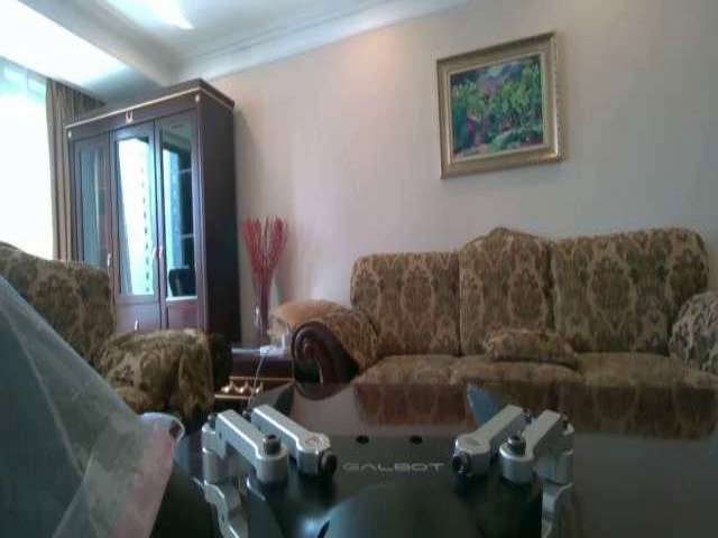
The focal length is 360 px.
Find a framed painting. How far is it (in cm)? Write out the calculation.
Location: (499, 118)
Edge pixels: (440, 108), (559, 101)
Apparent size = sqrt((559 - 440)^2 + (108 - 101)^2) = 119 px
Physical size: about 78.3 cm
Distance from the camera = focal length * physical size / apparent size = 360 * 78.3 / 119 = 236.9 cm
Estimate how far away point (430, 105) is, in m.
2.709
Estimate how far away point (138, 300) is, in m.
3.067
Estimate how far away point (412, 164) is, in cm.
275.0
